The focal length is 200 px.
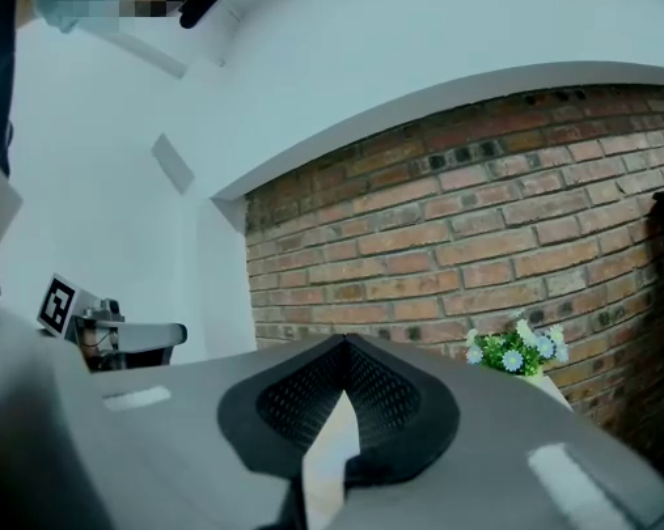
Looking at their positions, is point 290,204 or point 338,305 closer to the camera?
point 338,305

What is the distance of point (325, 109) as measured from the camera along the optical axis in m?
0.407

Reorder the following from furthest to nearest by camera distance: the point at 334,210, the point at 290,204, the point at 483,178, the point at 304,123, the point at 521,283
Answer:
the point at 290,204 → the point at 334,210 → the point at 304,123 → the point at 483,178 → the point at 521,283

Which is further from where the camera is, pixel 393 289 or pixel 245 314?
pixel 245 314

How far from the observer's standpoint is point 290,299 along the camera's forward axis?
65.4 centimetres

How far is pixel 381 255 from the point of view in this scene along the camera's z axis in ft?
1.647

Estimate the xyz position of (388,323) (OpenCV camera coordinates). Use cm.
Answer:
(14.1, 15.2, 49.0)

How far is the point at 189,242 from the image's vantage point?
63.3 cm

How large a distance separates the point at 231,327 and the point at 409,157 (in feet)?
2.639

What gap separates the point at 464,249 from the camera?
396 mm

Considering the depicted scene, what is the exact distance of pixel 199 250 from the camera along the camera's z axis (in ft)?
2.078

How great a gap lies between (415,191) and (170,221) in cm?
85.8

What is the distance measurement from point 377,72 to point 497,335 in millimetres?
679

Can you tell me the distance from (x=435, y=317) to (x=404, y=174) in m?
0.367

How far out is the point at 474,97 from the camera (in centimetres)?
29.2

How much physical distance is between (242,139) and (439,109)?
2.025 feet

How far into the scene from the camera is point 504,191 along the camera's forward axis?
0.339 meters

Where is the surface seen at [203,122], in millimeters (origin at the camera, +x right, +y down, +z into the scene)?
(-557, -577, 630)

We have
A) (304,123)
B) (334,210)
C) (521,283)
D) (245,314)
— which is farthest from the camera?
(245,314)

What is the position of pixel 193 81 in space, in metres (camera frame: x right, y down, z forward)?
(-0.653, -0.791, 0.569)

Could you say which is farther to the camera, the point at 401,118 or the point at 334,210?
the point at 334,210

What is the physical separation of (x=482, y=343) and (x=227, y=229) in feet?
2.806

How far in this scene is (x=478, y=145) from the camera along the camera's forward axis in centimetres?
35.7
